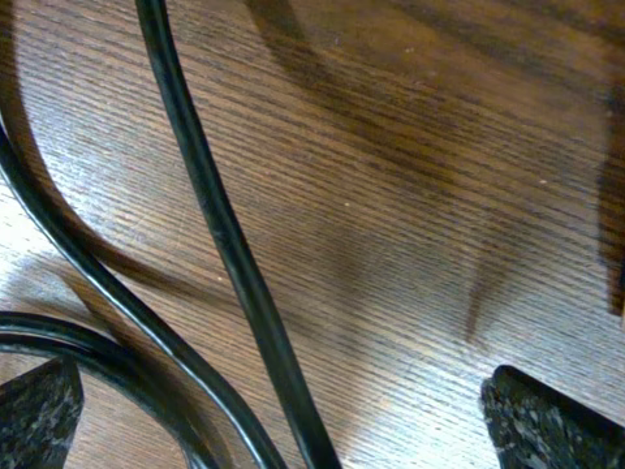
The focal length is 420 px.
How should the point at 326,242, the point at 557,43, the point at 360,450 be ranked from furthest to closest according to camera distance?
the point at 360,450 > the point at 326,242 > the point at 557,43

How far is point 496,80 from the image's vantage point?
9.4 centimetres

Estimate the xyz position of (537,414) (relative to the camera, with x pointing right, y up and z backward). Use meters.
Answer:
(0.042, -0.034, -0.080)

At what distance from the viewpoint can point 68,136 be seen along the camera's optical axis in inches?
4.48

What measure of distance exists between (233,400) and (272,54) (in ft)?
0.314

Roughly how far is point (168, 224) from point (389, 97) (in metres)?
0.068

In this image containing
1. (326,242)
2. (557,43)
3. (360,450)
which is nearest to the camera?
(557,43)

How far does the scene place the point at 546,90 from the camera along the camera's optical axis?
9.3cm

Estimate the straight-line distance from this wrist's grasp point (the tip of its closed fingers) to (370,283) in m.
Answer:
0.035

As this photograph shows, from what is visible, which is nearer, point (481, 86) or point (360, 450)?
point (481, 86)

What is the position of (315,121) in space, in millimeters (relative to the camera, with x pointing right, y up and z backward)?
(1, 27, -103)

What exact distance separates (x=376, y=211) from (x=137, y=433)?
11.6cm

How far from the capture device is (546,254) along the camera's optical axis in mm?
105

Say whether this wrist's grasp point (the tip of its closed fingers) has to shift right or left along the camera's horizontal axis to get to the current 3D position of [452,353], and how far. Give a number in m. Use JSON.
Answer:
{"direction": "right", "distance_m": 0.044}

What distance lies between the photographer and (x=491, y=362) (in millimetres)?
116

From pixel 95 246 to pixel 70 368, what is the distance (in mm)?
46

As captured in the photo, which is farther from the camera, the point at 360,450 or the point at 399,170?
the point at 360,450

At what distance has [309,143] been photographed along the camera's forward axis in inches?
4.12

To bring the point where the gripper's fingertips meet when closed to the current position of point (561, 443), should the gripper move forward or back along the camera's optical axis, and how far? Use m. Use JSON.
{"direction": "back", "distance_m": 0.021}

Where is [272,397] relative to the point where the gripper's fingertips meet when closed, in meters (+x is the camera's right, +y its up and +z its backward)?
(-0.007, -0.017, -0.036)

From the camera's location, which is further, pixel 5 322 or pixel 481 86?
pixel 5 322

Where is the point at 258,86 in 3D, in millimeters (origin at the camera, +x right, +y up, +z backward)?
(-13, 36, -102)

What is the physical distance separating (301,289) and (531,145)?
67 millimetres

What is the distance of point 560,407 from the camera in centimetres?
7.6

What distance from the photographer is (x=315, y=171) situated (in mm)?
107

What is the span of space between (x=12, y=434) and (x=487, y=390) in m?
0.097

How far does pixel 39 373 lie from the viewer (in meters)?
0.078
